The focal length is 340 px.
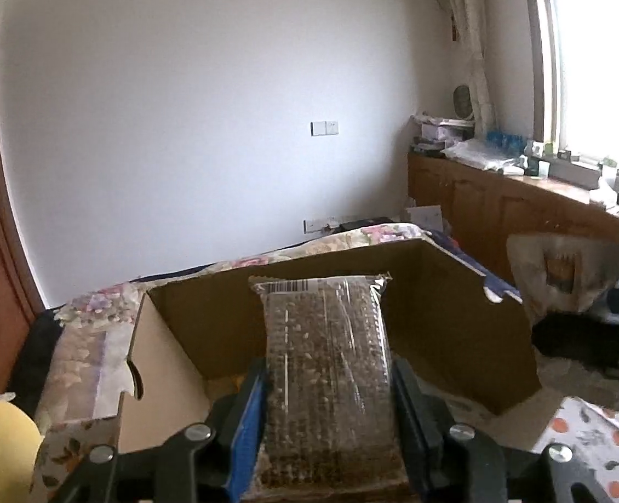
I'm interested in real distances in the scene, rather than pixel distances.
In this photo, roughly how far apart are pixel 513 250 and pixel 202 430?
0.13m

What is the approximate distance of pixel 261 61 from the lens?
1.66m

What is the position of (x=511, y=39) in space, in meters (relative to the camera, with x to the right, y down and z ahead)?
(1.158, -1.304, 1.437)

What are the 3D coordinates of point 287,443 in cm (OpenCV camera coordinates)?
(-0.7, 5.6, 8.7)

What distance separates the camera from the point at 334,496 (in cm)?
8.2

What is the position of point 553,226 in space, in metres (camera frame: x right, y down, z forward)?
(1.064, -0.135, 1.194)

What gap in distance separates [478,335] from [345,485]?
256 mm

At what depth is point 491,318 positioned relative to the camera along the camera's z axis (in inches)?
10.56

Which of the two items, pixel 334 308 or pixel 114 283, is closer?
pixel 334 308

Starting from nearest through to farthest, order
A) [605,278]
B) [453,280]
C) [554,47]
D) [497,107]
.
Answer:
[605,278] → [453,280] → [554,47] → [497,107]

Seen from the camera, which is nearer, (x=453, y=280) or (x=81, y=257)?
(x=453, y=280)

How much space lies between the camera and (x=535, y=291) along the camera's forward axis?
0.353 feet

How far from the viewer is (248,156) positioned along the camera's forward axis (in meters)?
1.85

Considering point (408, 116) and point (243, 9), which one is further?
point (408, 116)

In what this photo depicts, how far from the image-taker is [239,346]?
0.34m

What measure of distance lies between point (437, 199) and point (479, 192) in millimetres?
365

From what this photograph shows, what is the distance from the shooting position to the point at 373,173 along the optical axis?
84.12 inches

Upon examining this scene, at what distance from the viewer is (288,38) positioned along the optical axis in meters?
1.65

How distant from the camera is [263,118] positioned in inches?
70.43

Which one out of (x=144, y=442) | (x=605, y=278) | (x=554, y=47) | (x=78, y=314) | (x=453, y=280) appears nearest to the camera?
(x=605, y=278)

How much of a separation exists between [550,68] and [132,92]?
2.29m

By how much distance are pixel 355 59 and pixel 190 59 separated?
960mm

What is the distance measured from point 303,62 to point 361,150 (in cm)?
66.7
